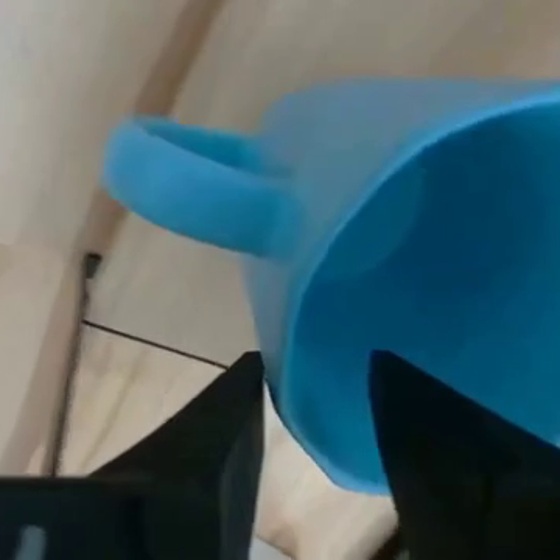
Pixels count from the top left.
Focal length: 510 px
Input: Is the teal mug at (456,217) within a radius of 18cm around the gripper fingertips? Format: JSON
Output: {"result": true}
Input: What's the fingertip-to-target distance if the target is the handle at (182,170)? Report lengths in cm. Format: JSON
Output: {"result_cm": 5.1}
